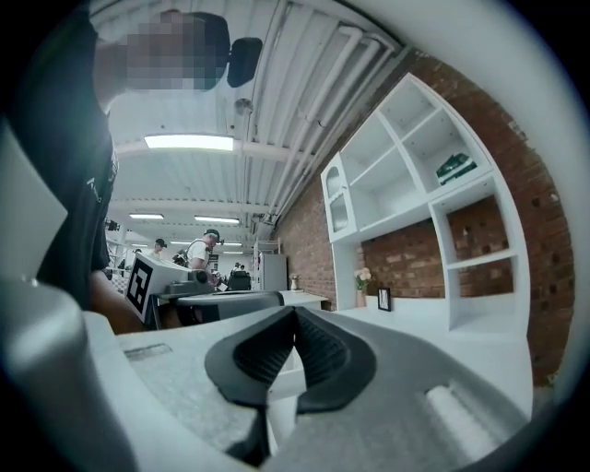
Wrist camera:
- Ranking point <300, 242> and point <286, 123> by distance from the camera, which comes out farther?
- point <300, 242>
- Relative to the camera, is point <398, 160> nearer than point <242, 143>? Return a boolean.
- true
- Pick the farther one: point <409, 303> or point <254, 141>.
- point <254, 141>
